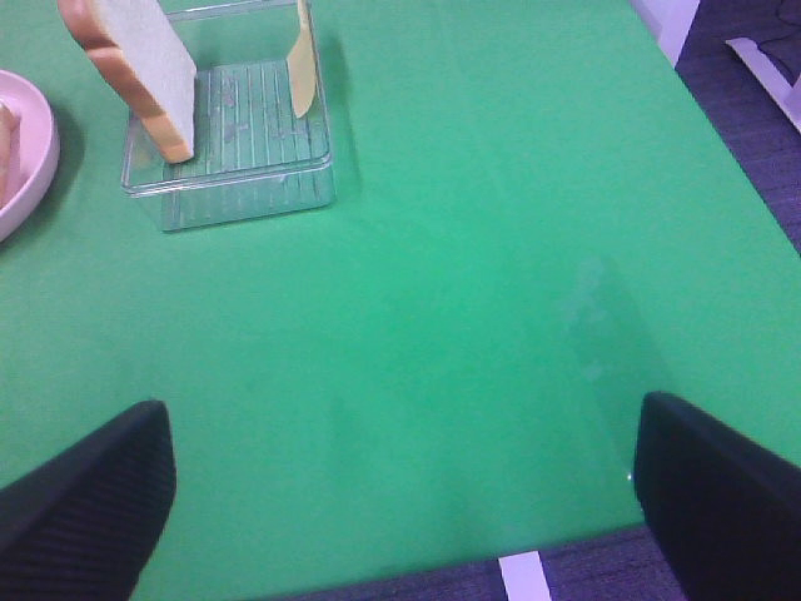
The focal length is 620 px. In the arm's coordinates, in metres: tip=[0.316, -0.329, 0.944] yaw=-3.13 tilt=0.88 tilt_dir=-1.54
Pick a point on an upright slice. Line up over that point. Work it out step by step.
Upright slice: at (139, 64)
Spot straight below the gripper: (397, 556)
Gap right in the picture ≈ -0.165 m
Gap up in the picture ≈ 0.285 m
Picture right, in the arm's axes = (cos(yaw), sin(yaw)) = (cos(-3.13), sin(-3.13)) = (-1.000, -0.012)
Picture up, in the arm's axes = (-sin(yaw), cos(yaw)) = (0.012, -1.000)
Move = gap right × picture right + gap up × picture up = -0.165 × (-1.000, -0.012) + 0.285 × (0.012, -1.000) = (0.168, -0.283) m
New position = tip + move = (0.316, -0.329) + (0.168, -0.283) = (0.484, -0.612) m
Length of the move = √(0.168² + (-0.283)²) = 0.329 m
Already lined up (within 0.02 m)? 0.329 ≥ 0.02, so no
